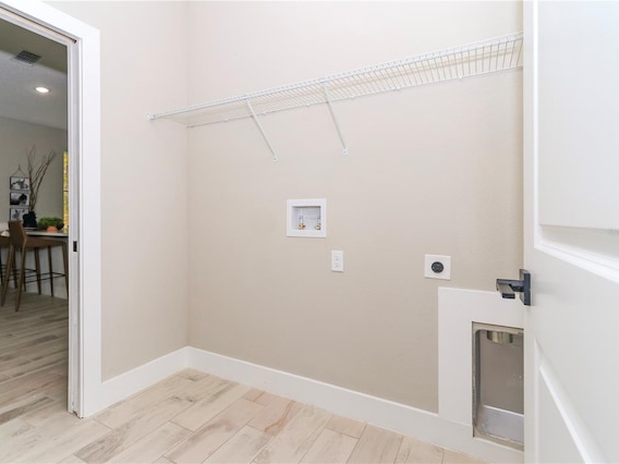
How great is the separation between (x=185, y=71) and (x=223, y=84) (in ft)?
1.23

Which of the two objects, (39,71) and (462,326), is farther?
(39,71)

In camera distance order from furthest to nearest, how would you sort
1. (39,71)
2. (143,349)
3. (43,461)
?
(39,71)
(143,349)
(43,461)

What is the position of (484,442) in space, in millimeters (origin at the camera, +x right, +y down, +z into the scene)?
(760, 919, 1416)

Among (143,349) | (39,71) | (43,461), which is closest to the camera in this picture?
(43,461)

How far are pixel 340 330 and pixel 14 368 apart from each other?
227cm

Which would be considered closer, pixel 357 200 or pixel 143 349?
pixel 357 200

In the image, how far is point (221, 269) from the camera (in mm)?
2077

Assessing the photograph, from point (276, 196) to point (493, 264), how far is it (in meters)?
1.15

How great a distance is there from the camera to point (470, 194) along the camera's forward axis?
1.43 metres

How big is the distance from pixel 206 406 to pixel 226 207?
1.17 m

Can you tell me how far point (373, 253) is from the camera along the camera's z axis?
5.31 feet

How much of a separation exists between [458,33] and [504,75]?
0.29m

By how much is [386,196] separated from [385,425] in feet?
3.73

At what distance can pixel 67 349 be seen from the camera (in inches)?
98.0

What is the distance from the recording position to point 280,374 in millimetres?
1876

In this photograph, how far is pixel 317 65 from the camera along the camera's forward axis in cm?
174

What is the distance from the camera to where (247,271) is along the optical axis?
6.50ft

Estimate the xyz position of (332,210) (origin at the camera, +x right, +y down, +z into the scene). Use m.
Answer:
(0.12, -0.11, 1.71)

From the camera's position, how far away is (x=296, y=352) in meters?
1.83

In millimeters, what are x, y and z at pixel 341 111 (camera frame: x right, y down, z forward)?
(166, -628, 1668)

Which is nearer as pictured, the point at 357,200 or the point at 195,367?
the point at 357,200

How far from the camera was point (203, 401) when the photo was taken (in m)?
1.81
